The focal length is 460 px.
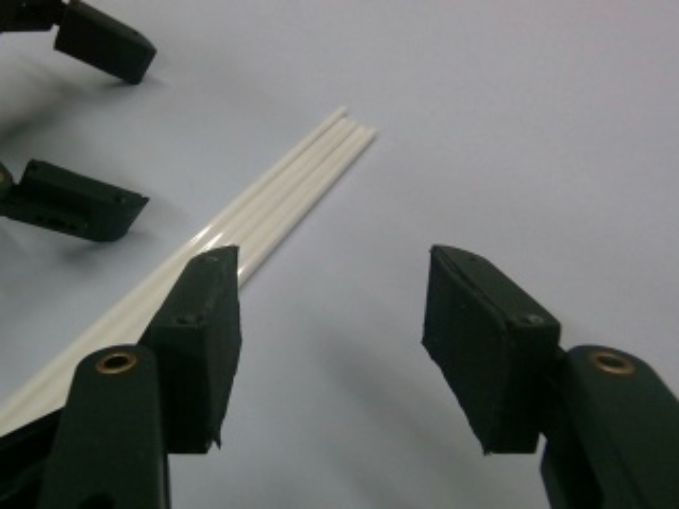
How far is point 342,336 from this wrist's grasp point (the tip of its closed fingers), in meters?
0.037

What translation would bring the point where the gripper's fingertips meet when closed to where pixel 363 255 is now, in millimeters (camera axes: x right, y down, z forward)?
(10, -8, 48)

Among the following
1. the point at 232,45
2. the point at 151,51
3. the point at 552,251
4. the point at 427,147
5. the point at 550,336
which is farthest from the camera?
the point at 232,45

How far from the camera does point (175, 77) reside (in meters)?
0.219

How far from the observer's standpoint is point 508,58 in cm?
21.5

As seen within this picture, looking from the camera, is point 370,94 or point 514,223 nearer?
point 514,223

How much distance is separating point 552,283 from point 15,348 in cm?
17.9

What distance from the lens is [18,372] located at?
0.141 meters

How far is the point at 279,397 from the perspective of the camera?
135 mm

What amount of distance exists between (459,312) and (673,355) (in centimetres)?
9.0

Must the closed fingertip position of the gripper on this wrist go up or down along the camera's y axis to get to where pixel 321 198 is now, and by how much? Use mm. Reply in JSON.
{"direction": "up", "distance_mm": 30}

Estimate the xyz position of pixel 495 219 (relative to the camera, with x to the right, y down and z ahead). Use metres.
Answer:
(0.054, -0.012, 0.168)

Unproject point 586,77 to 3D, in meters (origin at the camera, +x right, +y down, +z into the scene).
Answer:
(0.104, -0.075, 0.206)

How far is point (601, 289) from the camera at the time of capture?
15.2 cm

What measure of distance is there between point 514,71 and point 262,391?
174 mm

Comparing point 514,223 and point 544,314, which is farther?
point 514,223

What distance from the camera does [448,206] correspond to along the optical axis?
0.562 feet

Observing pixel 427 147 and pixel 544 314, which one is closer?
pixel 544 314

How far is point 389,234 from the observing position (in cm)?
16.5

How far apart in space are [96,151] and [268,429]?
0.144 meters

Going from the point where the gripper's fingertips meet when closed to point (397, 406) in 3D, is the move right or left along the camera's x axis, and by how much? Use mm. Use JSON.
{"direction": "right", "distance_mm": 18}

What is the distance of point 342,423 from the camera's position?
131 millimetres

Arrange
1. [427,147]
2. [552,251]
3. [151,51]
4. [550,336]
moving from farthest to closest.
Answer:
1. [151,51]
2. [427,147]
3. [552,251]
4. [550,336]

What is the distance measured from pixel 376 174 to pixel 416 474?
10.5 cm

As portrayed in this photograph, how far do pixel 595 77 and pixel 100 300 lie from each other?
0.716 feet

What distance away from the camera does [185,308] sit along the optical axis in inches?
2.97

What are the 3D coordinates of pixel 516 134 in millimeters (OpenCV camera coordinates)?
(69, -47, 189)
